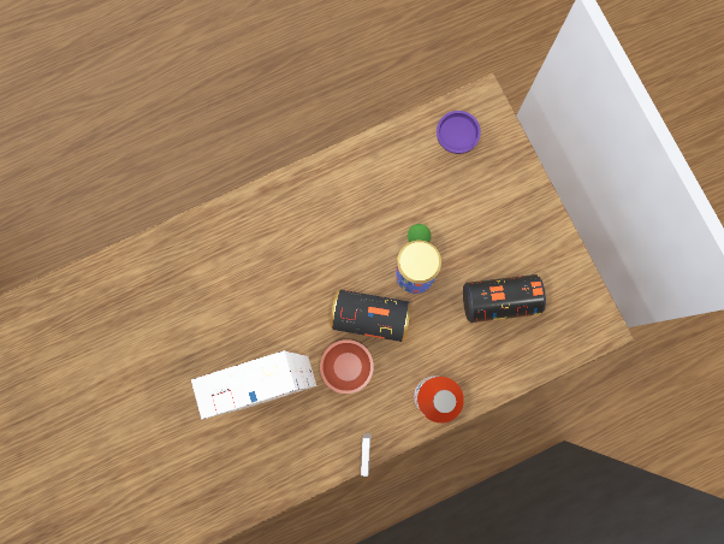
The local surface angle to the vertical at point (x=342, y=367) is 90 degrees.
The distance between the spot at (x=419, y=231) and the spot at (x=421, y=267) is 11 centimetres.
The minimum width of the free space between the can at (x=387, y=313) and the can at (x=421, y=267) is 2 centimetres.
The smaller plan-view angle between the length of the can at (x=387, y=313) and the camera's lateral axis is 10 degrees.
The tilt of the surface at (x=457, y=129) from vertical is 90 degrees.
